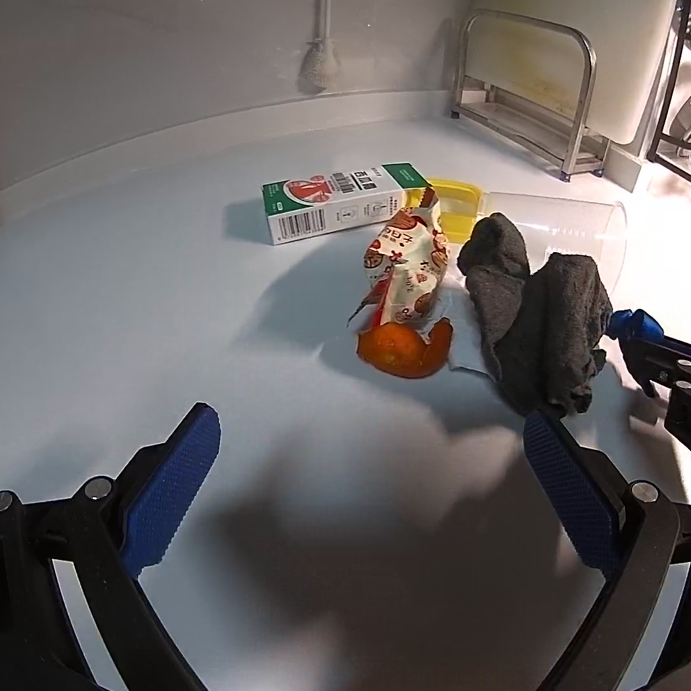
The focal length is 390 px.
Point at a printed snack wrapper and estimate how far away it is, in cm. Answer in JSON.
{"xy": [408, 271], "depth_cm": 17.8}
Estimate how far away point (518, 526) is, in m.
0.138
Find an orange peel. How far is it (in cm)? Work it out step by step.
Pixel: (402, 348)
Edges: (357, 354), (449, 347)
Span in pixels = √((449 - 357)² + (354 - 347)²) = 92 px
Actual span ≈ 4.6 cm
Depth = focal length · actual span / span in pixels = 390 · 4.6 / 92 = 19.5 cm
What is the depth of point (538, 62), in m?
0.357
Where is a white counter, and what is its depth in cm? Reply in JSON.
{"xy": [85, 319], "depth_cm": 21.2}
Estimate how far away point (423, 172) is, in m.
0.372
